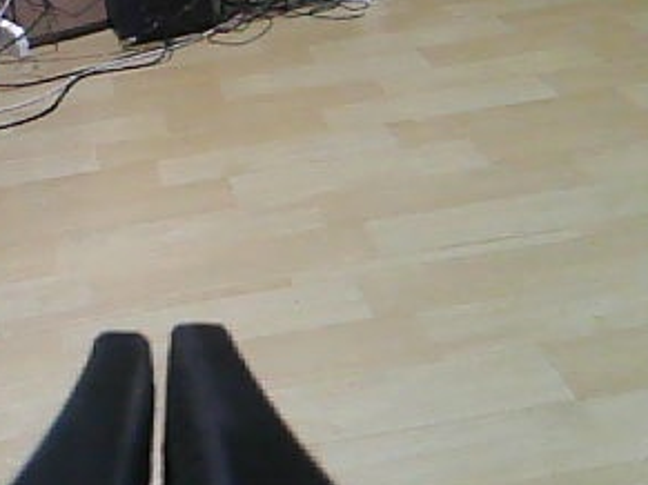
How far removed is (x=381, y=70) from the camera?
99.86 inches

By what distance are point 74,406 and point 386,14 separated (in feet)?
9.287

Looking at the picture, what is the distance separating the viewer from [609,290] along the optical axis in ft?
5.780

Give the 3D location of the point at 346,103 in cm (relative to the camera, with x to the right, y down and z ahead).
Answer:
(5.0, -30.0, 240.3)

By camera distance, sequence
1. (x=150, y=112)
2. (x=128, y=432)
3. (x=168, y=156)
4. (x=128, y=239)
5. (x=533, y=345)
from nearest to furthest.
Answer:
(x=128, y=432), (x=533, y=345), (x=128, y=239), (x=168, y=156), (x=150, y=112)

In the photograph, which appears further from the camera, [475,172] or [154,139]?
[154,139]

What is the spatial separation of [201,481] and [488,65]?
249.7 centimetres

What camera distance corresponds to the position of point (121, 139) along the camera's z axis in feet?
7.597

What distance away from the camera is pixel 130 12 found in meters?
2.728

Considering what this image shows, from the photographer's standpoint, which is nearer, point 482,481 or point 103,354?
point 103,354

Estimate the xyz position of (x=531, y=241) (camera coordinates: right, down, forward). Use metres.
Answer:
(0.333, -0.005, 1.886)

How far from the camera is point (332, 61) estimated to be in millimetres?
2611

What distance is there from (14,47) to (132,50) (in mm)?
319

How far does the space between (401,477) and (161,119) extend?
1193 mm

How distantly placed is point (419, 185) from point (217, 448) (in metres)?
1.986

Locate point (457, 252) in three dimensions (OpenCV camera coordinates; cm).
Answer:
(21.5, 1.4, 186.9)

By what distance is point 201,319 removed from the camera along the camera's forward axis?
68.43 inches

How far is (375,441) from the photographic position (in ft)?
4.895

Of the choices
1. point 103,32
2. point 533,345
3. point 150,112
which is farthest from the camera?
point 103,32

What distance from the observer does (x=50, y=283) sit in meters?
1.849

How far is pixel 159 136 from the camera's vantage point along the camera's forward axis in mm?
2316

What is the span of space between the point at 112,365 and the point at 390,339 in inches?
62.19
